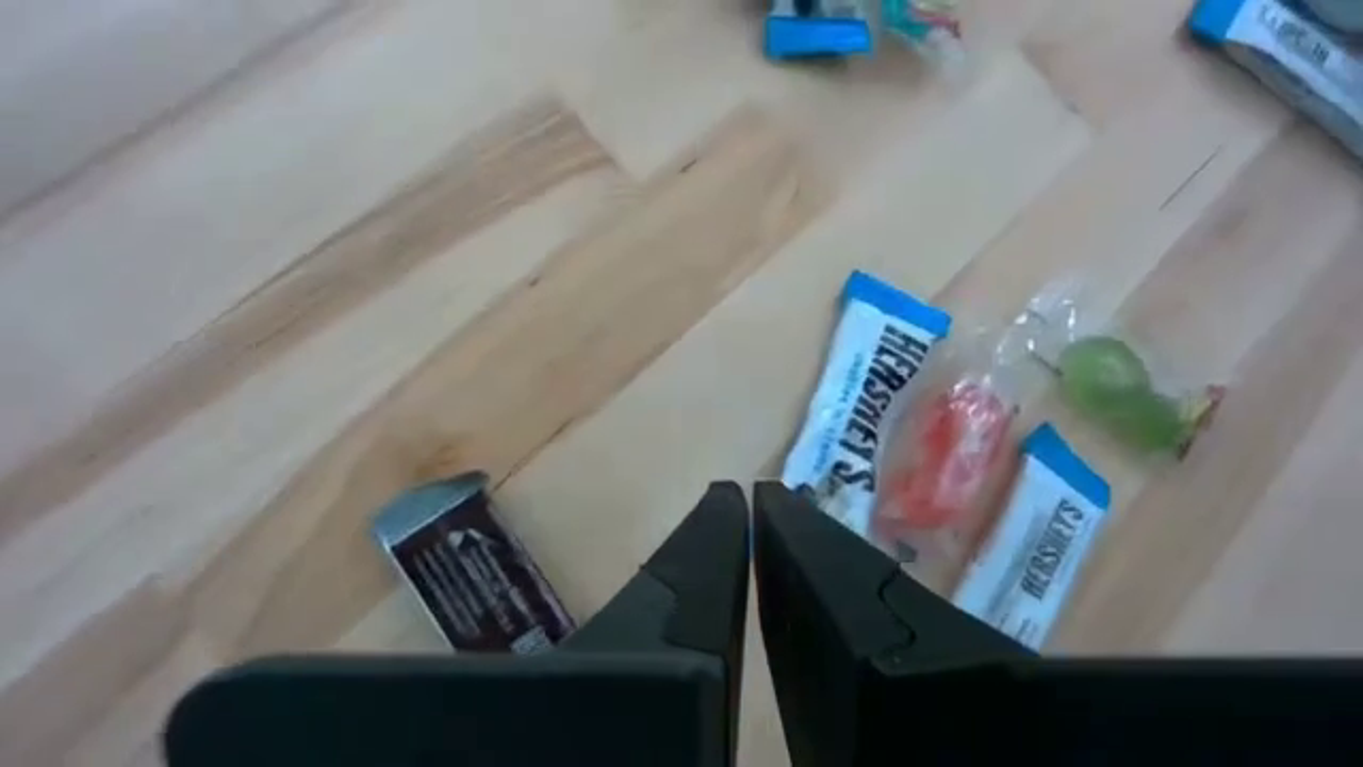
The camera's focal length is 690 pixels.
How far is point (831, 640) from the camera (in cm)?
6.6
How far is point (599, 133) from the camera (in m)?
0.209
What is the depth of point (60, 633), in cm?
16.4
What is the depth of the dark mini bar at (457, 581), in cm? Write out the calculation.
True size ≈ 2.8 cm
Endpoints: (422, 603), (519, 545)
Size in the image = √((519 - 422)² + (603 - 545)²) = 113 px
Distance from the camera = focal length × true size / size in the image = 690 × 2.8 / 113 = 17.1 cm
